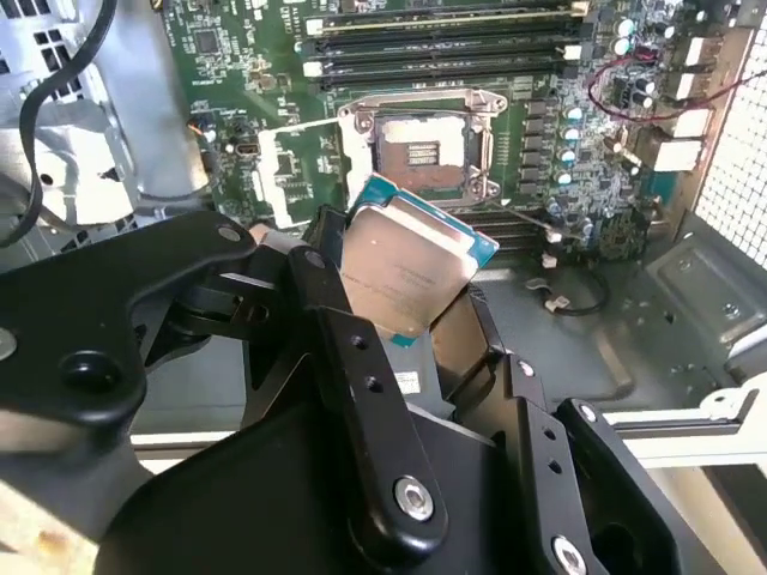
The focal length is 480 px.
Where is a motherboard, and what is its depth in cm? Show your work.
Position in the image: (453, 98)
Edges: (192, 129), (705, 129)
Size in pixels = 705 - 192 = 513 px
True size ≈ 30.0 cm
Distance from the camera = focal length × true size / size in pixels = 480 × 30.0 / 513 = 28.1 cm
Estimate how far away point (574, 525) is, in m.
0.07
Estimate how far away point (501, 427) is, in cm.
10.0
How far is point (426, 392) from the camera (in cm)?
26.0
